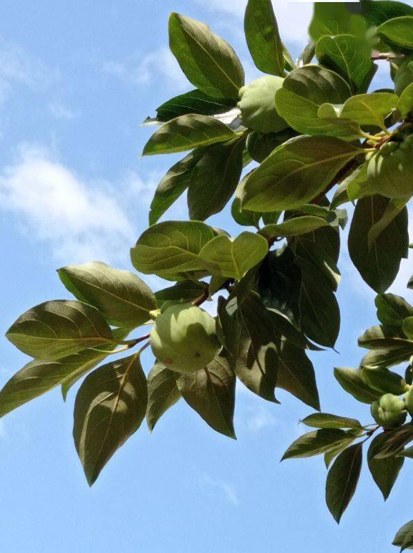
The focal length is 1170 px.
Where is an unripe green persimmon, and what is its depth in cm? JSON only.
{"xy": [184, 338], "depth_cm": 92.3}
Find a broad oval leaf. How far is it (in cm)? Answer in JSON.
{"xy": [108, 412], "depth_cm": 100.0}
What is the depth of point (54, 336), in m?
0.968
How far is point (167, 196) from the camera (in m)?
1.038
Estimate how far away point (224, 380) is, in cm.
99.3
